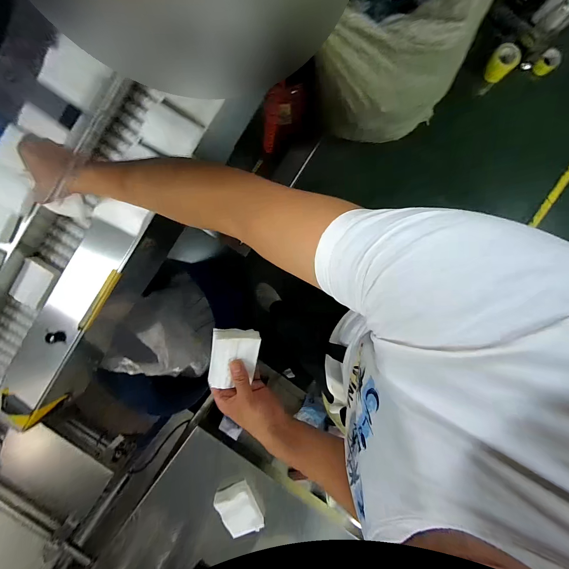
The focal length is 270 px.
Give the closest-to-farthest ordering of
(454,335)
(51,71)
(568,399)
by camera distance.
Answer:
(568,399)
(454,335)
(51,71)

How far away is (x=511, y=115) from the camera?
63.02 inches

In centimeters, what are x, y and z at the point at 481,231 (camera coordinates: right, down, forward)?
(11.9, -3.2, 16.1)

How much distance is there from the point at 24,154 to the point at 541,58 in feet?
6.48

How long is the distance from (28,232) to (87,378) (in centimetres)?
37.2

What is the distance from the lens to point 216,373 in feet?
1.41

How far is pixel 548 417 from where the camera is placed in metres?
0.13

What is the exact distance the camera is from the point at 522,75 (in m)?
1.50

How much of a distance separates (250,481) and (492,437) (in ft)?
1.98

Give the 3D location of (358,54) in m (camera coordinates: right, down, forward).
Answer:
(0.176, -0.544, 0.629)

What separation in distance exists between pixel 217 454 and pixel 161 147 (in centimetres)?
76.5

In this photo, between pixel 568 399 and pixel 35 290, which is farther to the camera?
pixel 35 290

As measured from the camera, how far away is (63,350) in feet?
1.78

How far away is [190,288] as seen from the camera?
120.1cm

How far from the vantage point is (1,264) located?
0.54 meters

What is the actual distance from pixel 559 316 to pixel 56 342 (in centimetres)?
72.9

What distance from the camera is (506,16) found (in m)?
1.28

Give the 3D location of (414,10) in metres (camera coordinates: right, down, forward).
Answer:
(0.328, -0.690, 0.670)

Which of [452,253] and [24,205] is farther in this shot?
[24,205]

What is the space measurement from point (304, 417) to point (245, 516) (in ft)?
1.92

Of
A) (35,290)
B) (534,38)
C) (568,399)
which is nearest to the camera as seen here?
(568,399)

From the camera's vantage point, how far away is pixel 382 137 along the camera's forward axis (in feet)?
3.72

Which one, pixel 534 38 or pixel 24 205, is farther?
pixel 534 38
